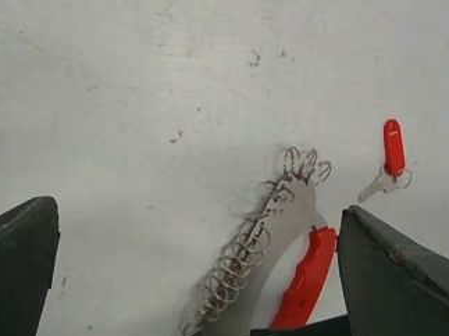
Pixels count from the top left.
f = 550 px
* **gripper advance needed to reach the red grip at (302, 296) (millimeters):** 85
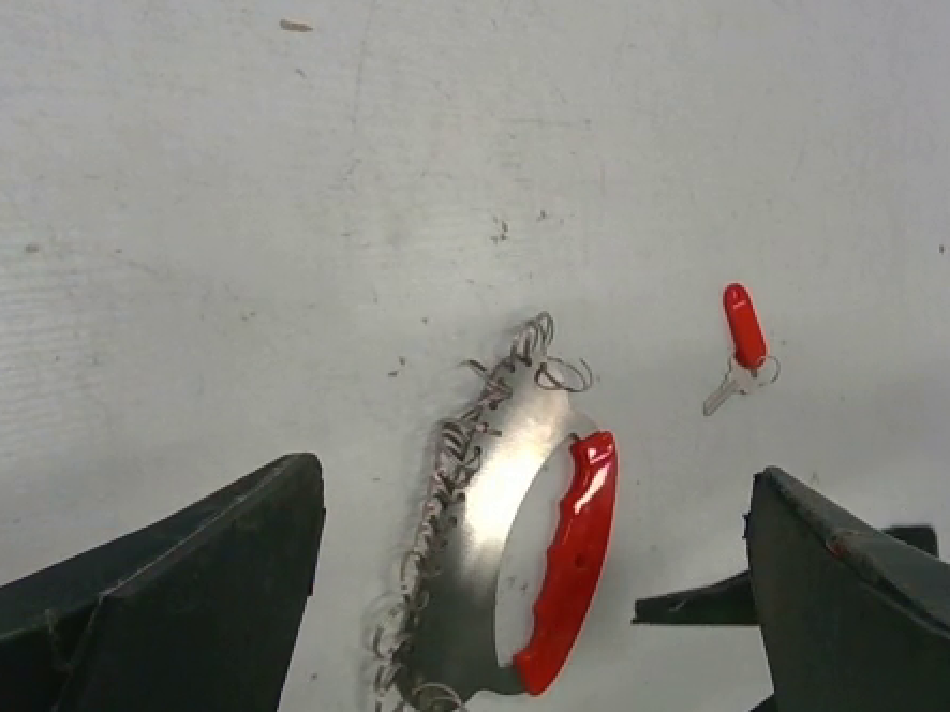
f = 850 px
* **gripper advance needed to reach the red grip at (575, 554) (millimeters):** 96
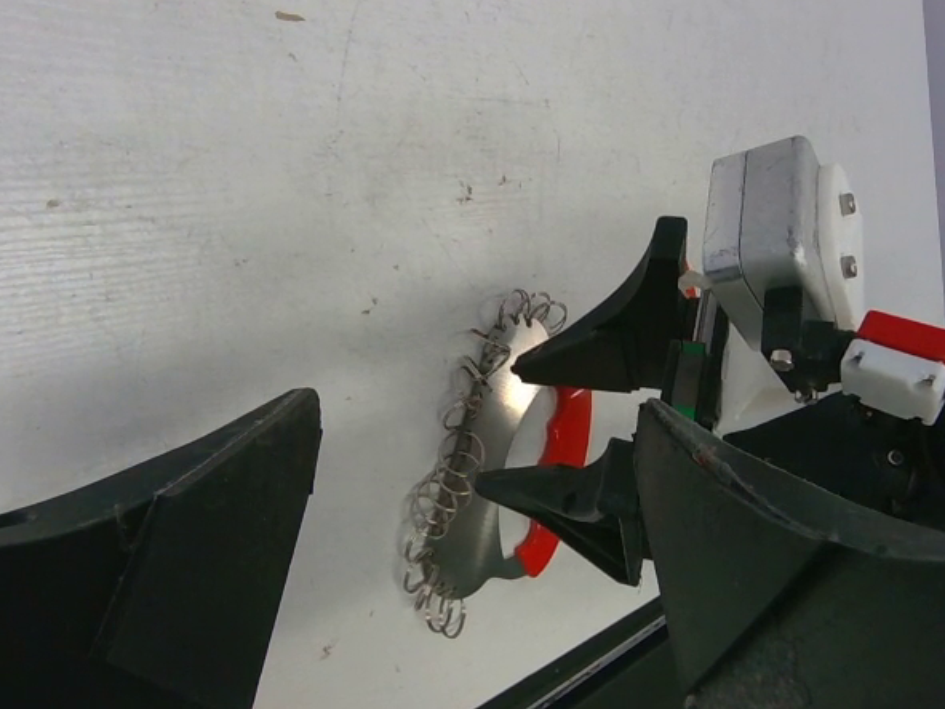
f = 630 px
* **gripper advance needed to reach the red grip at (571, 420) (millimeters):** 109
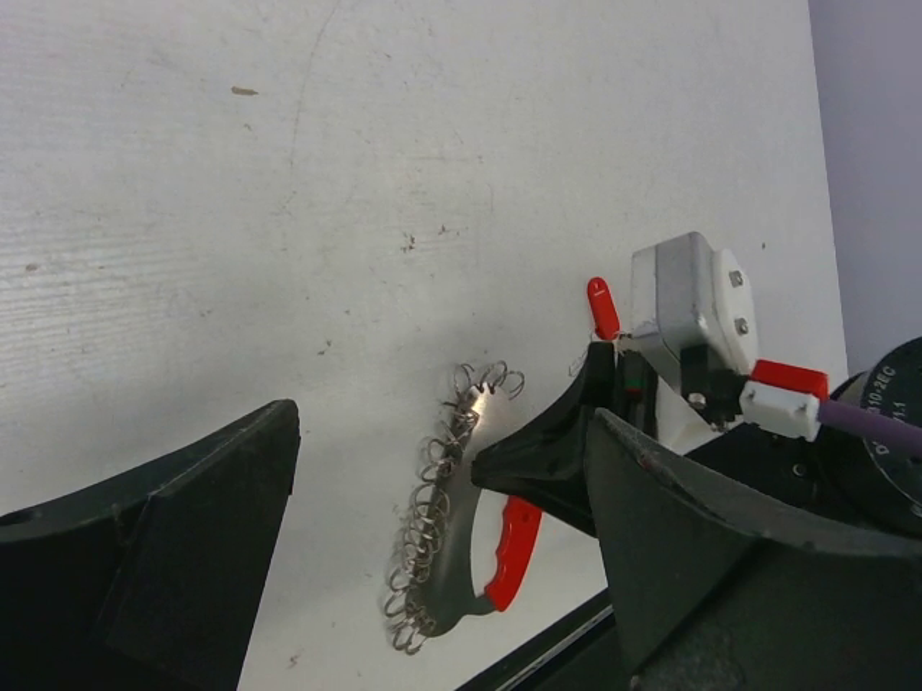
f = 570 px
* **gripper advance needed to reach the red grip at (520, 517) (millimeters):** 67
